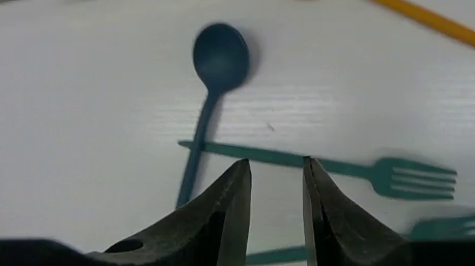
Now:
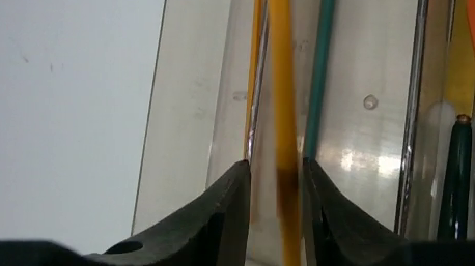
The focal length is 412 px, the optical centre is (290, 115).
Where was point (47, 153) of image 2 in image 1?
out of view
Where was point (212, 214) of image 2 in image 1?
on the gripper
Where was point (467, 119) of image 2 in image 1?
out of view
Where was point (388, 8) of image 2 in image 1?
out of view
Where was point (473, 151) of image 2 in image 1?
out of view
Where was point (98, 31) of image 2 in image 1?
out of view
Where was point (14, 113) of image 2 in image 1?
out of view
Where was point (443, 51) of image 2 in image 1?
out of view
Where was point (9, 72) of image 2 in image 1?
out of view
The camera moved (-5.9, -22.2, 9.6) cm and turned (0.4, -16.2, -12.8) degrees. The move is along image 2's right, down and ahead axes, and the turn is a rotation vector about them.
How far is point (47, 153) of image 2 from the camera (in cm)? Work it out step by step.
Match in image 1: out of view, so can't triangulate
Depth ≈ 40.2 cm
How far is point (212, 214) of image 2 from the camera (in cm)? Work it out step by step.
Match in image 1: it moves with the camera, so can't triangulate
Depth ≈ 9.3 cm
